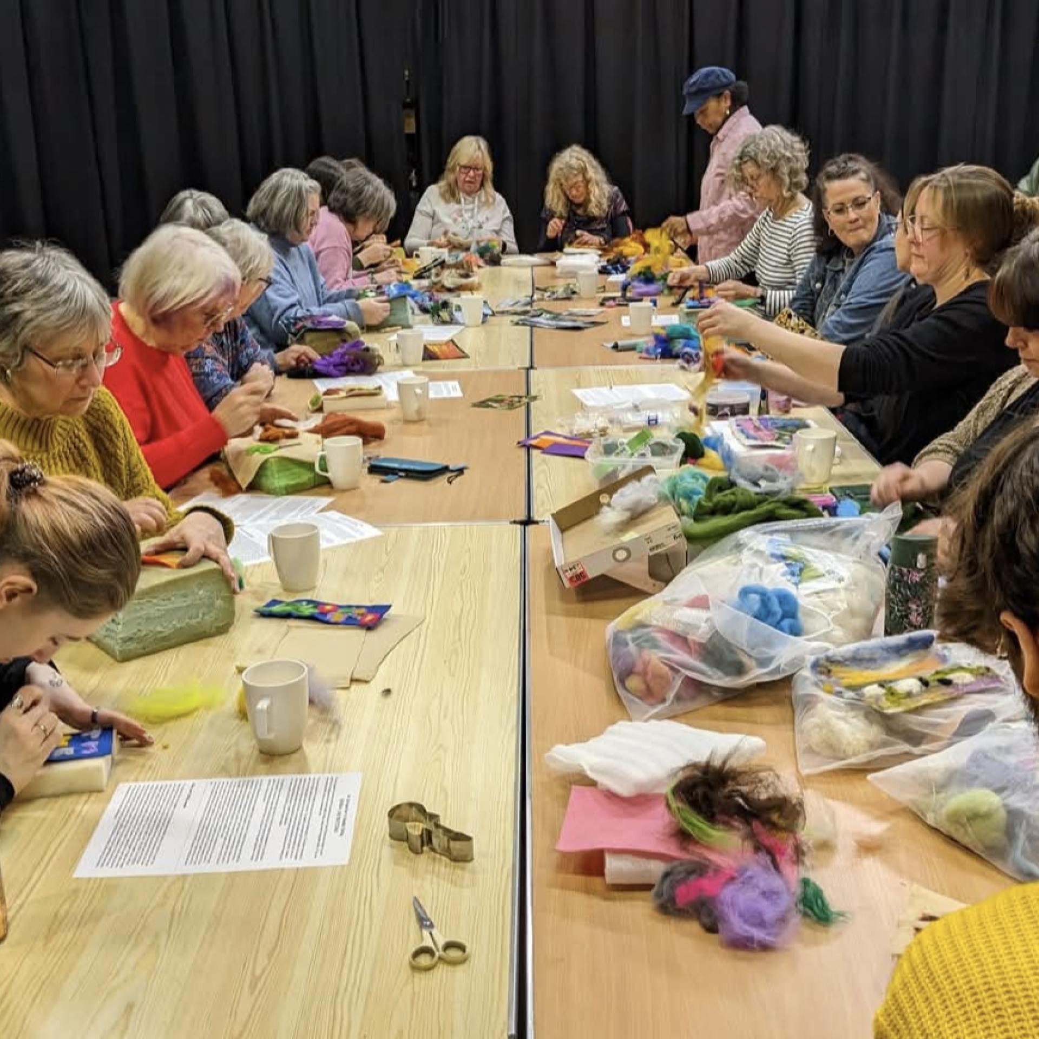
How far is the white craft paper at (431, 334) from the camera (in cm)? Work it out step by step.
Edges: (394, 331), (461, 331)
True span ≈ 22.7 cm
Span in pixels = 461 - 394 = 67 px
Focal length ≈ 1180 px
Distance = focal length × true span / span in pixels = 1180 × 22.7 / 67 = 399.8 cm
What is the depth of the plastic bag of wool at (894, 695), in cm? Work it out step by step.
Edges: (793, 732), (1013, 676)
True span ≈ 26.2 cm
Span in pixels = √((1013 - 793)² + (732 - 676)²) = 227 px
Distance = focal length × true span / span in pixels = 1180 × 26.2 / 227 = 136.2 cm
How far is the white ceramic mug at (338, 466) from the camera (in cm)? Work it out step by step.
Edges: (338, 435), (338, 490)
True span ≈ 11.0 cm
Span in pixels = 490 - 435 = 55 px
Distance = focal length × true span / span in pixels = 1180 × 11.0 / 55 = 236.0 cm
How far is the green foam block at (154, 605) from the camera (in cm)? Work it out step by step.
Edges: (91, 637), (235, 596)
True span ≈ 21.5 cm
Span in pixels = √((235 - 91)² + (637 - 596)²) = 150 px
Distance = focal length × true span / span in pixels = 1180 × 21.5 / 150 = 169.1 cm
